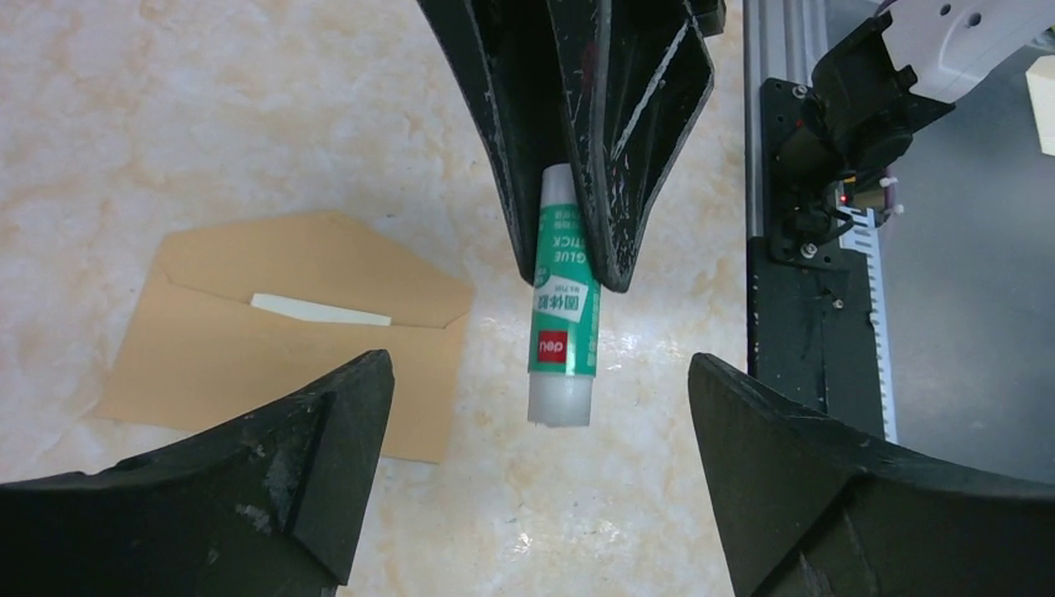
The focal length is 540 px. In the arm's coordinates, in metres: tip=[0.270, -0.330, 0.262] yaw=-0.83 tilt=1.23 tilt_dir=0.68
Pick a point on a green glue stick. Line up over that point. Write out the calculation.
Green glue stick: pixel (565, 310)
Spot straight below the gripper: (536, 368)
Gap right in the picture ≈ 0.007 m
Gap up in the picture ≈ 0.014 m
Picture right, in the arm's axes = (cos(yaw), sin(yaw)) = (cos(-0.83), sin(-0.83)) = (0.675, -0.738)
Picture up, in the arm's axes = (-sin(yaw), cos(yaw)) = (0.738, 0.675)
Move = gap right × picture right + gap up × picture up = 0.007 × (0.675, -0.738) + 0.014 × (0.738, 0.675) = (0.015, 0.004) m
Goal = tip + move = (0.270, -0.330) + (0.015, 0.004) = (0.285, -0.326) m
Length of the move = √(0.015² + 0.004²) = 0.016 m
Lined up to begin with (within 0.02 m)? 0.016 < 0.02, so yes
